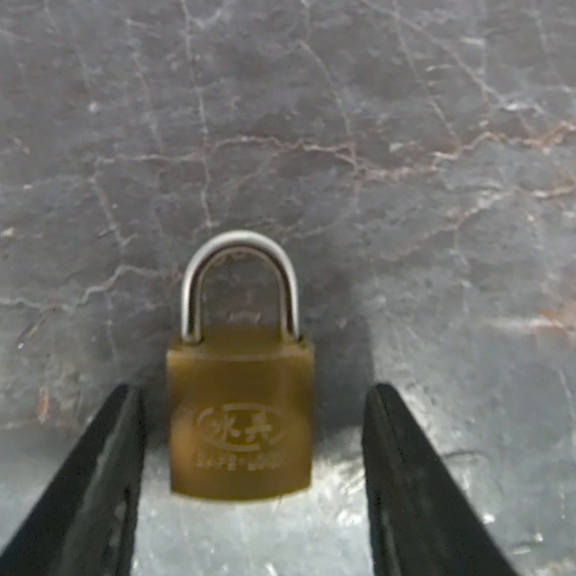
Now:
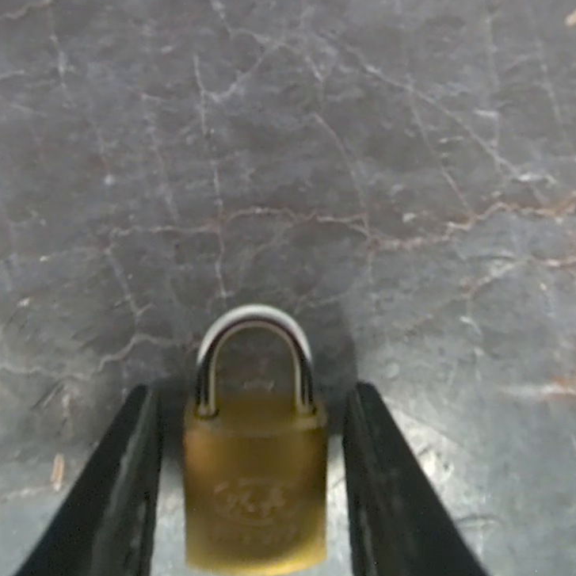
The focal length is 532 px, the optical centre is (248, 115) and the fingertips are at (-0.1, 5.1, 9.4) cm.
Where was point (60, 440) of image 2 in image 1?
[45, 373]
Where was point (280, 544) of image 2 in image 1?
[265, 471]
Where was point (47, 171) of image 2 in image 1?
[31, 98]
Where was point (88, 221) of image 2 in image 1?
[72, 149]
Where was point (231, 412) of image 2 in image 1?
[216, 339]
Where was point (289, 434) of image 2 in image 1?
[275, 360]
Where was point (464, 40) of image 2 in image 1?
out of view
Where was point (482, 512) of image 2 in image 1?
[469, 447]
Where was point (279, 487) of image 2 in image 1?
[264, 413]
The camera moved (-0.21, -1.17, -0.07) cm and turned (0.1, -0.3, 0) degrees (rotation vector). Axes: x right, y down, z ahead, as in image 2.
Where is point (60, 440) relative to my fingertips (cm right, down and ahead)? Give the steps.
In image 1: (45, 373)
Lens distortion: small
Corrected for the turn = (45, 373) rotated by (-0.1, 0.3, 0) degrees = (48, 374)
Shift in y = 374 − 440 = -66 px
Pixels from centre = 374 − 115 = 259 px
Depth = (focal length × move down − pixels from centre × move ahead) / shift = (532 × (-1.17) − 259 × (-0.07)) / (-66) = (-622.44 − (-18.13)) / (-66) = -604.31 / (-66) = 9.2 cm
Right of the camera ≈ -3.2 cm
Down from the camera ≈ 5.2 cm
From the fingertips = (right, down, depth) − fingertips = (-3.2, 5.2, 9.2) − (-0.1, 5.1, 9.4) = (-3.1, 0.1, -0.2) cm
Would the fingertips close on that exact spot? maybe
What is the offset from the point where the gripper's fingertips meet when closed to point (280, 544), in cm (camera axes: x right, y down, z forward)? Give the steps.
In image 1: (265, 471)
Lens distortion: small
Corrected for the turn = (265, 471) rotated by (-0.1, 0.3, 0) degrees = (268, 472)
Shift in y = 472 − 544 = -72 px
Pixels from centre = 472 − 115 = 357 px
Depth = (focal length × move down − pixels from centre × move ahead) / shift = (532 × (-1.17) − 357 × (-0.07)) / (-72) = (-622.44 − (-24.99)) / (-72) = -597.45 / (-72) = 8.3 cm
Right of the camera ≈ 0.5 cm
Down from the camera ≈ 6.3 cm
From the fingertips = (right, down, depth) − fingertips = (0.5, 6.3, 8.3) − (-0.1, 5.1, 9.4) = (0.6, 1.2, -1.1) cm
Would the fingertips close on that exact spot? yes
